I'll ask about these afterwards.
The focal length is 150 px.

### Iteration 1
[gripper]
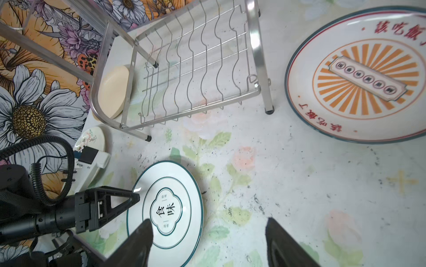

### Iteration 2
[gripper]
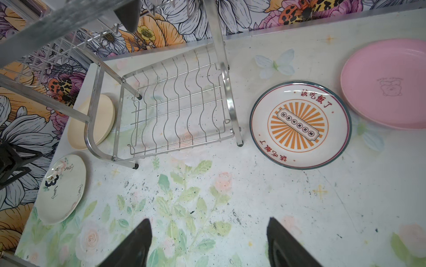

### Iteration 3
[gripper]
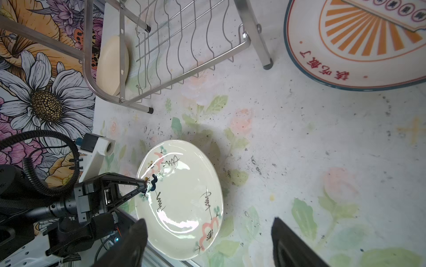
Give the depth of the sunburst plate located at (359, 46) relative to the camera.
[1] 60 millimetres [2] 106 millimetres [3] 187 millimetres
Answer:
3
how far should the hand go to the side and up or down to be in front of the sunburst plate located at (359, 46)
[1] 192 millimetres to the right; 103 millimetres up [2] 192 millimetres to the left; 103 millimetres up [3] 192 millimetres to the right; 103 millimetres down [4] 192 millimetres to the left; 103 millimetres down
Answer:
1
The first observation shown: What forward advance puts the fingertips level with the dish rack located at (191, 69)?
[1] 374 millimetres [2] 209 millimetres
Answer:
1
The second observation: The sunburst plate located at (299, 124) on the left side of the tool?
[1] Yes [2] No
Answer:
2
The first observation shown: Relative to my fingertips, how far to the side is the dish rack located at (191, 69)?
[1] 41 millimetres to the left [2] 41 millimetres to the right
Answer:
1
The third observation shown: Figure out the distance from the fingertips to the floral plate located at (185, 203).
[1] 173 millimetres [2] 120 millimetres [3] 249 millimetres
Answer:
3
